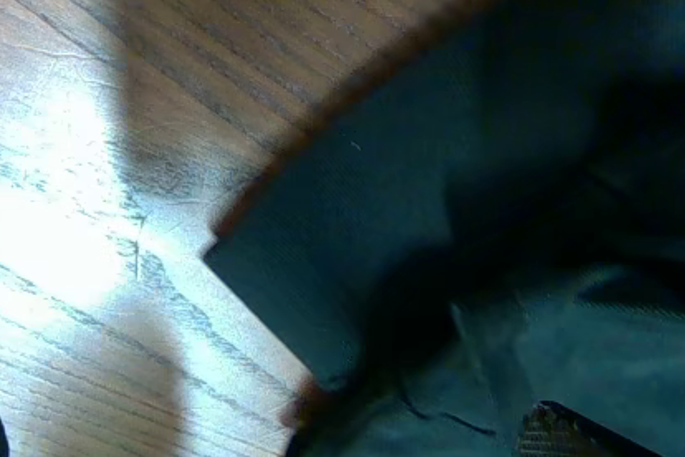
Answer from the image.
How deep is the black cloth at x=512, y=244 relative to the fingertips, in the gripper's pointing direction (m)?

0.090 m

What's the horizontal offset of the black cloth from the tool tip in this view (m)?

0.084 m right

